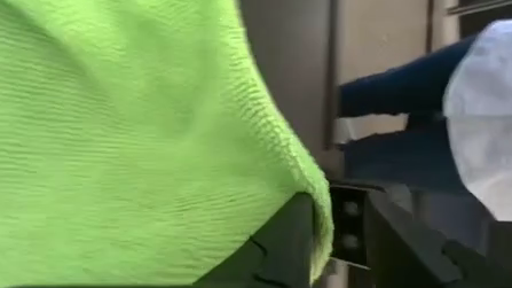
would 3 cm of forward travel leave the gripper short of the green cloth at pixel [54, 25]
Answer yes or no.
no

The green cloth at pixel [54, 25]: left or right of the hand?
left

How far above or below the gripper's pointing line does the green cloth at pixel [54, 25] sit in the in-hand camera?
up 5.2 cm

